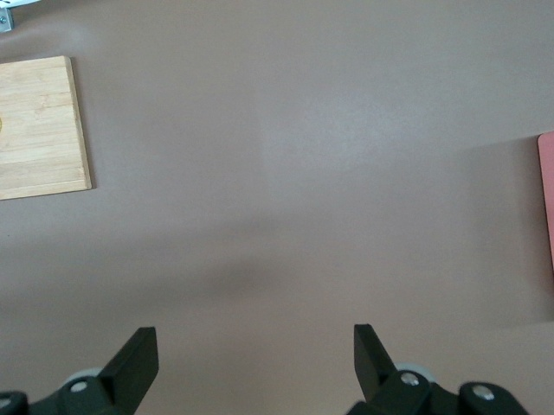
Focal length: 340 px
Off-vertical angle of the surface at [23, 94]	90 degrees
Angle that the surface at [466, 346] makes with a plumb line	90 degrees
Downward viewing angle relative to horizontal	83 degrees
